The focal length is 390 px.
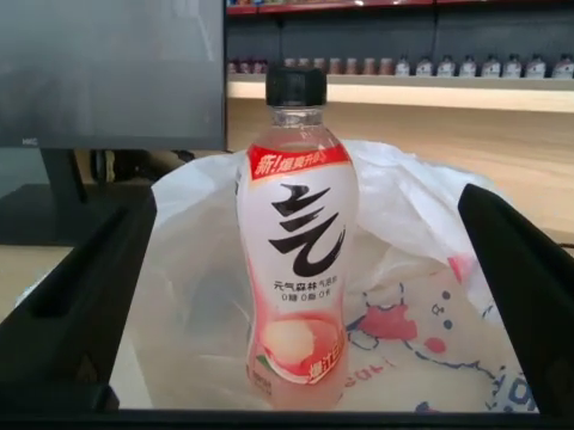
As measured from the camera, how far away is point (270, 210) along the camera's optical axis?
184 millimetres

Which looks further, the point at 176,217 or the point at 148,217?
the point at 176,217

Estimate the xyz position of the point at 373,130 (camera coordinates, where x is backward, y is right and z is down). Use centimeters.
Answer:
(-50.5, 11.1, -10.8)

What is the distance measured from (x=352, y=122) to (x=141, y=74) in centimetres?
26.2

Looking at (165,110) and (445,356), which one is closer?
(445,356)

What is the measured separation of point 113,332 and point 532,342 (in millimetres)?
93

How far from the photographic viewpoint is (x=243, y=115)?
0.528 metres

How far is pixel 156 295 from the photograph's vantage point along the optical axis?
24.1 cm

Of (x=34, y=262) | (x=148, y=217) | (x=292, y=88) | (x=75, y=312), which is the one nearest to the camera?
(x=75, y=312)

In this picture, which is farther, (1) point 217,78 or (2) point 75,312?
(1) point 217,78

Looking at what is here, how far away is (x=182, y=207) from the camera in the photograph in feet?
0.690

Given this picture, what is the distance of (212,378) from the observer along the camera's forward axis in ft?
0.867

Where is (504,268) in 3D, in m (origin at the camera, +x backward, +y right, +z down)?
(-0.097, 0.053, 0.013)

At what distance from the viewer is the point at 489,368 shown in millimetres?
278

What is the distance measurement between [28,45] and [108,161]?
199 millimetres

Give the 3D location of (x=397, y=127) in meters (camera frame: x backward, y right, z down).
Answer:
(-0.491, 0.138, -0.109)

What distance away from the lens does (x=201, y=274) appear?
277 millimetres

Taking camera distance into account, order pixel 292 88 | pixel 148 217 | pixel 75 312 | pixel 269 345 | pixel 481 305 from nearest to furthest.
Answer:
pixel 75 312
pixel 148 217
pixel 292 88
pixel 269 345
pixel 481 305

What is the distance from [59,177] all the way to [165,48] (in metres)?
0.239

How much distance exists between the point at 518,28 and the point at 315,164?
1720 millimetres

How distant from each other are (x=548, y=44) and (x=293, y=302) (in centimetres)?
175.2

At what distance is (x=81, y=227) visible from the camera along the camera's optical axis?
491 millimetres

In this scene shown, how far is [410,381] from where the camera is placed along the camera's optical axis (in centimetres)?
27.5
